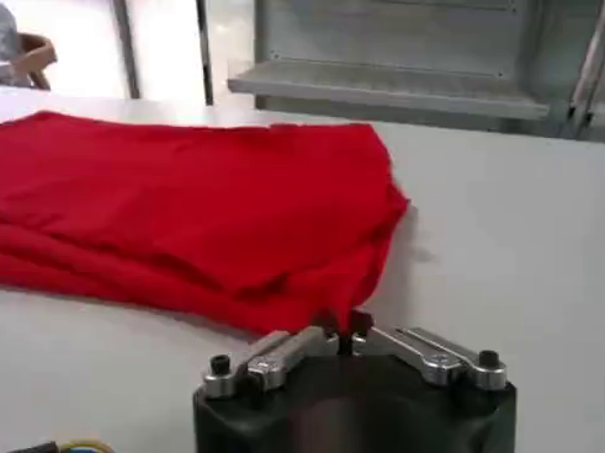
What's the z-distance of the spot at pixel (470, 276) from the camera?
A. 51 cm
B. 29 cm
B.
Distance, the spot at pixel (470, 276) to the hem seen at (333, 288)?
A. 48 cm
B. 11 cm
C. 23 cm
D. 103 cm
B.
Judging from the image, how far is the spot at pixel (489, 324) from the spot at pixel (307, 206)?
A. 18 cm
B. 4 cm
C. 8 cm
A.
How far is the spot at pixel (344, 80) located from the spot at pixel (51, 292)?
A. 252 cm
B. 113 cm
C. 169 cm
B.
Find out if the hem seen at (333, 288) is farther than 60 cm from the camera
A. No
B. Yes
A.
Estimate the distance between the camera and the spot at pixel (344, 80).
A. 13 cm
B. 27 cm
C. 58 cm
D. 125 cm
D.
The spot at pixel (414, 89) and the spot at pixel (78, 31): which is further from the camera?
A. the spot at pixel (414, 89)
B. the spot at pixel (78, 31)
B.
